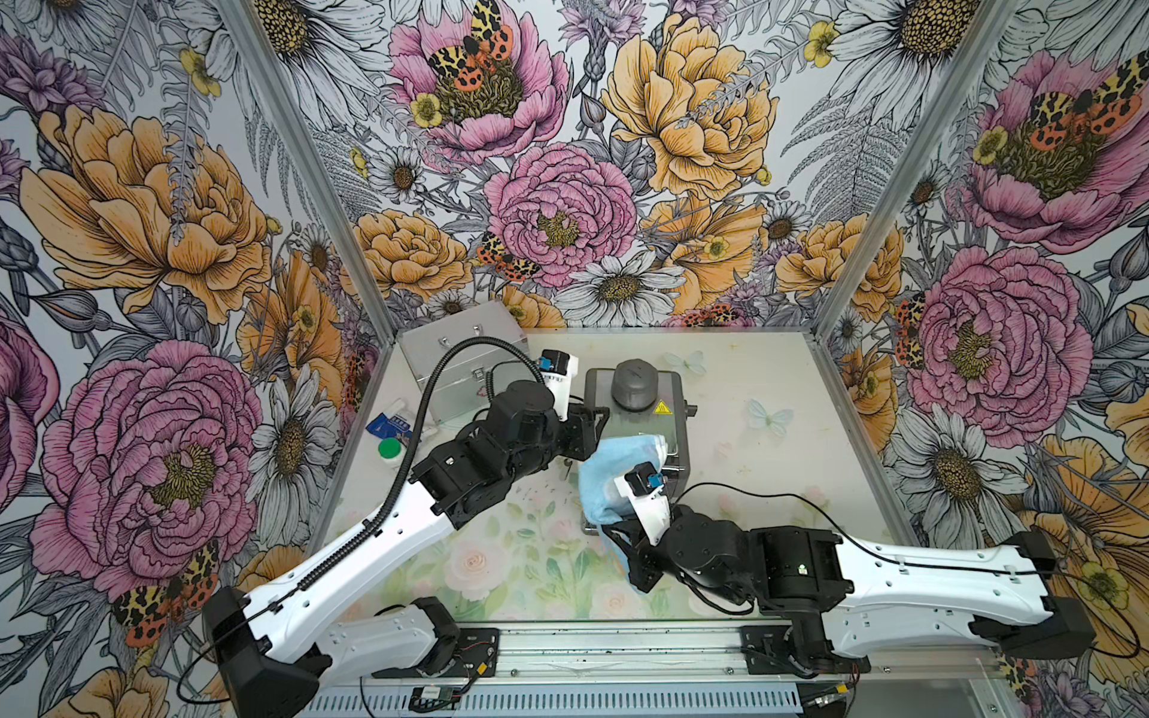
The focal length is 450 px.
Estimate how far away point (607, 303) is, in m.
1.217
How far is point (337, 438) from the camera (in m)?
1.031
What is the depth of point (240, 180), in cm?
74.1
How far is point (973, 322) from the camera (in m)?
0.789
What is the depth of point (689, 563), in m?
0.443
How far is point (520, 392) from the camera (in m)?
0.514
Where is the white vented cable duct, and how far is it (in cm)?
(374, 702), 71.5 cm
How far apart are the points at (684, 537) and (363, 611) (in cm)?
64.5
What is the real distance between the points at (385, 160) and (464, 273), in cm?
30.0
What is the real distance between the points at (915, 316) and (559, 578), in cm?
87.7
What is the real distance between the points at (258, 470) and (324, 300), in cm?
38.1
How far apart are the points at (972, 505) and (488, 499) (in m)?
0.843
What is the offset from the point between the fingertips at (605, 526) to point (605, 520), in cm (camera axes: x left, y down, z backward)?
0.0, -1.9, 3.3
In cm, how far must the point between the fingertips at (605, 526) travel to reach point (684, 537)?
19.7
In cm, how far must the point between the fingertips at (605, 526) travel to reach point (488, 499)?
21.0
